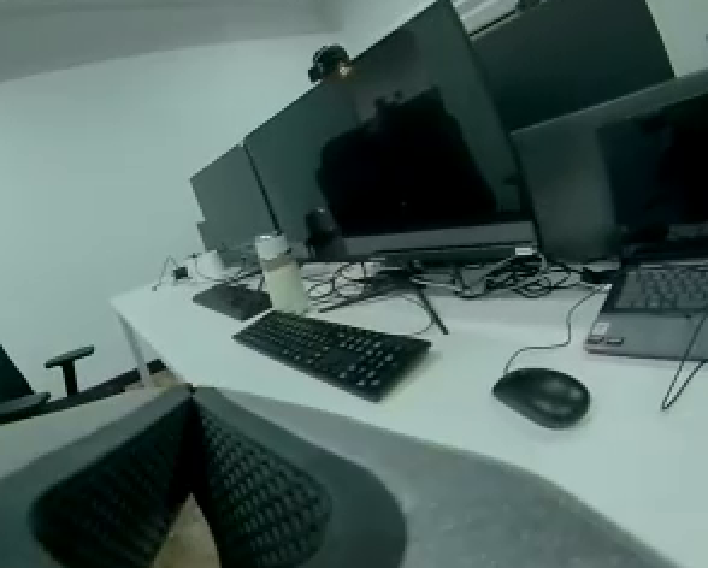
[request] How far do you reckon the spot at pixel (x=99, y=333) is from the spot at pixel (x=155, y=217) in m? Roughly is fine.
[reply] Around 0.9 metres
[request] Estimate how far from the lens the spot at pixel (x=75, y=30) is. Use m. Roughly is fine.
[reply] Around 1.8 metres
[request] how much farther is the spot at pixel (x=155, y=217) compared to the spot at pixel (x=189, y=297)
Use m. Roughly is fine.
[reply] Around 1.0 metres
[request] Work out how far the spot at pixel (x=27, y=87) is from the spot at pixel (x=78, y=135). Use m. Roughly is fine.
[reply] Around 0.5 metres
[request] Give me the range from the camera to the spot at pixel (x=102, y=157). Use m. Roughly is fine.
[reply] Around 2.0 metres
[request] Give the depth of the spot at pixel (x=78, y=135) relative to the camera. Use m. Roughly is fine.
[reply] Around 1.9 metres
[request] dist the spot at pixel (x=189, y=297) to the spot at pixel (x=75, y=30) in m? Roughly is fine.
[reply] Around 2.5 metres
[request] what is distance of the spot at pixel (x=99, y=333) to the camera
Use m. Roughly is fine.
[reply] Around 2.1 metres
